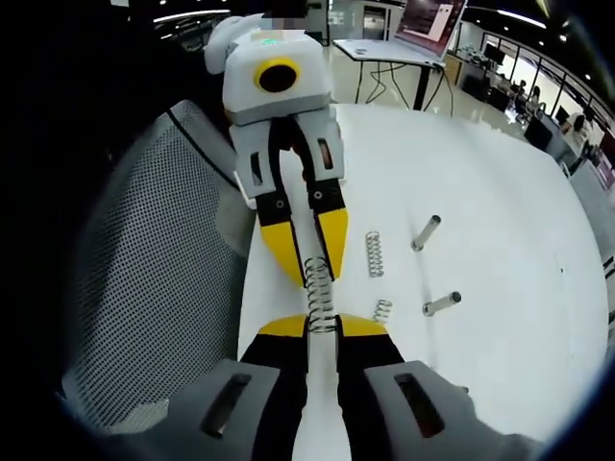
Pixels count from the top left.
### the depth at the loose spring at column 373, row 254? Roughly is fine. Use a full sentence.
In camera coordinates, the loose spring at column 373, row 254 has a depth of 0.23 metres.

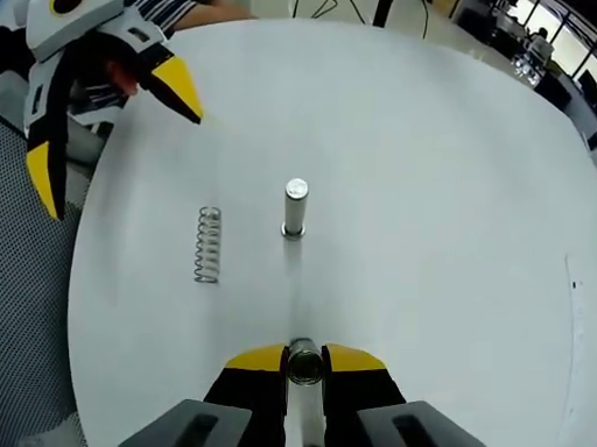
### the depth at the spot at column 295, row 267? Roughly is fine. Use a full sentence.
In camera coordinates, the spot at column 295, row 267 has a depth of 0.16 metres.

